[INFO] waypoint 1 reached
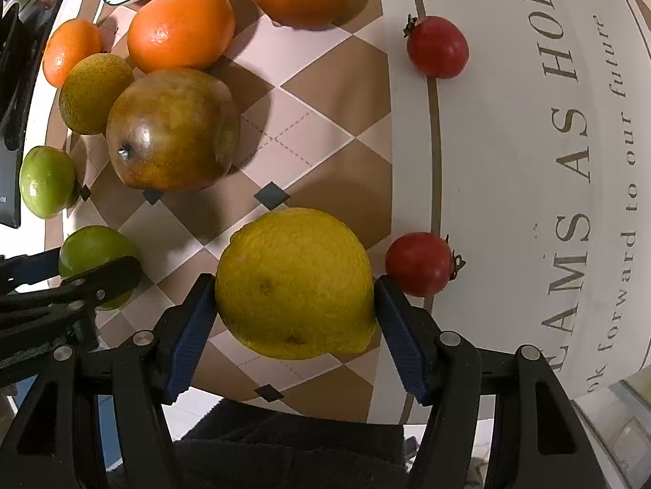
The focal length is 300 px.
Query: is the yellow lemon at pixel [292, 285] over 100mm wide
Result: No.
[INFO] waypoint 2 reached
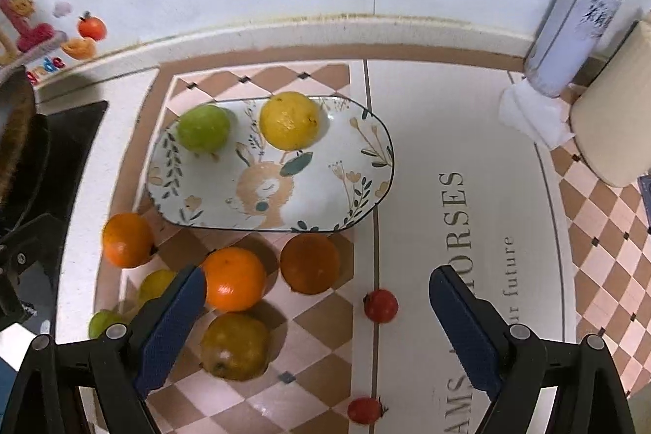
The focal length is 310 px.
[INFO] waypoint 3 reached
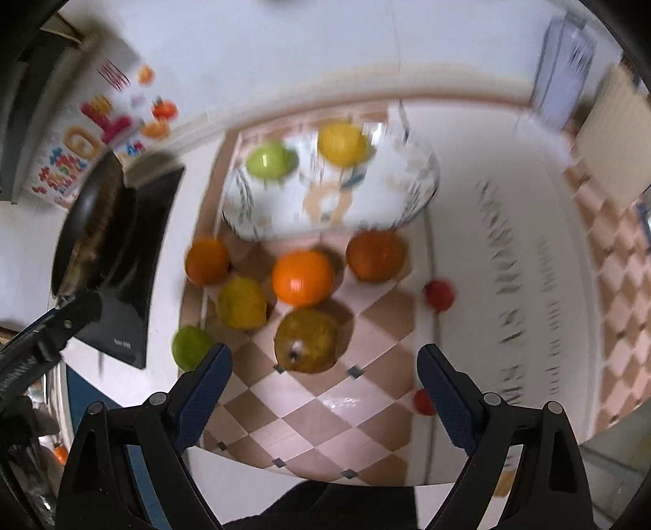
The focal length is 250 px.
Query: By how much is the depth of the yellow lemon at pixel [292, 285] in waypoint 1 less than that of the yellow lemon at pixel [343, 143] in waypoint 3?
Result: 160mm.
